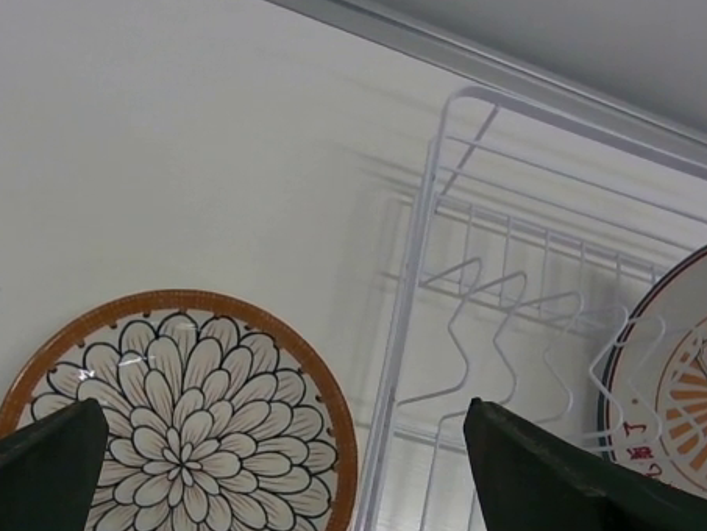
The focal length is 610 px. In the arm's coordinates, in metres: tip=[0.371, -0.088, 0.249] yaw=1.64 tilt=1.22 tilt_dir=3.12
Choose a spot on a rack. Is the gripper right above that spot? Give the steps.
Rack: at (547, 222)
Spot straight below the gripper: (207, 500)
Gap right in the image ≈ 0.256 m
Gap up in the image ≈ 0.215 m
Image right, in the arm's axes = (cos(yaw), sin(yaw)) = (cos(1.64), sin(1.64)) = (-0.069, 0.998)
Image up, in the arm's axes = (-sin(yaw), cos(yaw)) = (-0.998, -0.069)
Move = gap right × image right + gap up × image up = 0.256 × (-0.069, 0.998) + 0.215 × (-0.998, -0.069) = (-0.232, 0.241) m
Target = tip + move = (0.371, -0.088) + (-0.232, 0.241) = (0.139, 0.153) m
Length of the move = √((-0.232)² + 0.241²) = 0.335 m
Lined up (within 0.02 m)? 0.335 ≥ 0.02, so no
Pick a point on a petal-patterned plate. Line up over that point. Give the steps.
Petal-patterned plate: at (225, 498)
Spot straight below the gripper: (207, 500)
Gap right in the image ≈ 0.011 m
Gap up in the image ≈ 0.001 m
Image right, in the arm's axes = (cos(yaw), sin(yaw)) = (cos(1.64), sin(1.64)) = (-0.069, 0.998)
Image up, in the arm's axes = (-sin(yaw), cos(yaw)) = (-0.998, -0.069)
Move = gap right × image right + gap up × image up = 0.011 × (-0.069, 0.998) + 0.001 × (-0.998, -0.069) = (-0.002, 0.011) m
Target = tip + move = (0.371, -0.088) + (-0.002, 0.011) = (0.369, -0.077) m
Length of the move = √((-0.002)² + 0.011²) = 0.011 m
Lined up to begin with (within 0.02 m)? 0.011 < 0.02, so yes
